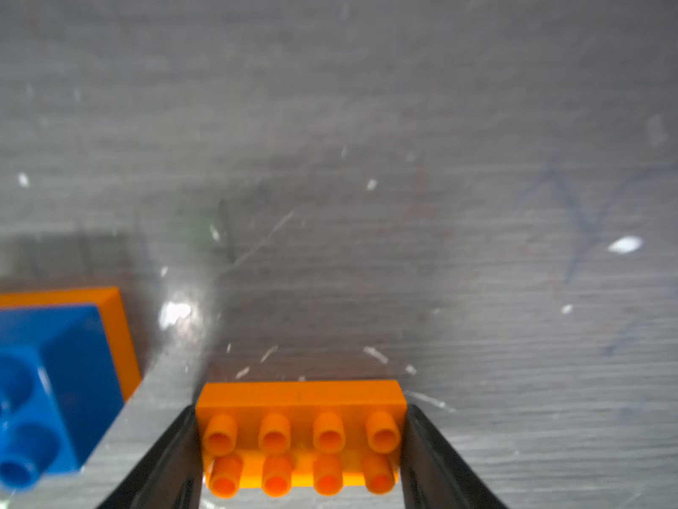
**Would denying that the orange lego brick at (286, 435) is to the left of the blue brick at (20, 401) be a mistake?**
No.

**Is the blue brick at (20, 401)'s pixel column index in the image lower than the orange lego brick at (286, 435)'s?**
Yes.

